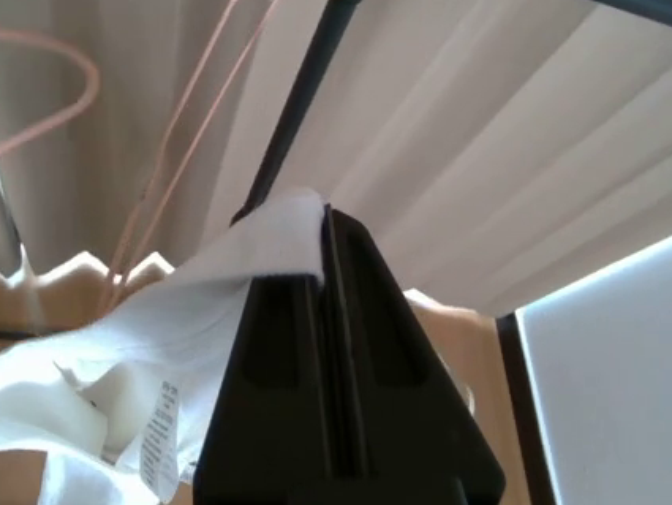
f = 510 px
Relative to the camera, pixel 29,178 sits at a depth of 0.89 m.
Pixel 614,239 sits 1.23 m from the camera.
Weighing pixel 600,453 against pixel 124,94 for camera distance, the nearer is pixel 124,94.
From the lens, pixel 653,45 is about 0.72 m away.
